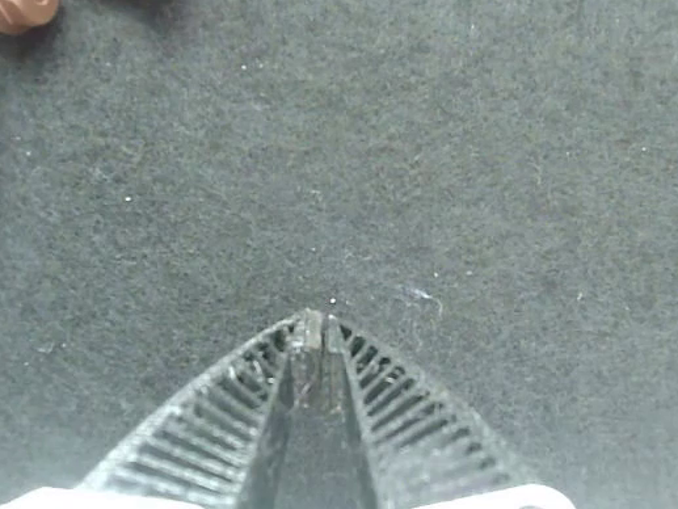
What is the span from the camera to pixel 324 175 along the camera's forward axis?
0.154m

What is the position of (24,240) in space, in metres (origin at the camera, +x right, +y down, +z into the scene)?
(-0.082, -0.004, 0.156)

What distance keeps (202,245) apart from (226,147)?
0.088 feet

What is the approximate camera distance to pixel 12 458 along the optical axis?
0.150m

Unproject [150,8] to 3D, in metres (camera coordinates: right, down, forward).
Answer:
(-0.052, -0.067, 0.162)

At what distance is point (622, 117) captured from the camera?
0.152 meters

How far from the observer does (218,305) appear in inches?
5.97

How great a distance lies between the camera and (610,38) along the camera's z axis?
0.154 metres

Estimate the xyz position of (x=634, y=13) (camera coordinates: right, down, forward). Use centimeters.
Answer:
(7.7, -6.3, 15.4)

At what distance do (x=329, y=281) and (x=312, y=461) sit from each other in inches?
1.72

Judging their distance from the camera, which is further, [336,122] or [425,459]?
[336,122]

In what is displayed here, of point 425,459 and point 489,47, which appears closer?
point 425,459

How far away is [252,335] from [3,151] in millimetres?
83

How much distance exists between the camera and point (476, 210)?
15.1 centimetres

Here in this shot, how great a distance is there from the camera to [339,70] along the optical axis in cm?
15.7

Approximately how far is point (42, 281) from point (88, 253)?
1.4 centimetres

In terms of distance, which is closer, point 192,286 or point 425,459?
point 425,459

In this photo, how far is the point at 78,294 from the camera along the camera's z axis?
6.05 inches

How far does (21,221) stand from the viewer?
0.514ft

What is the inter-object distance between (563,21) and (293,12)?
0.072 meters

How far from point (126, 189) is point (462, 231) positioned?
88 mm
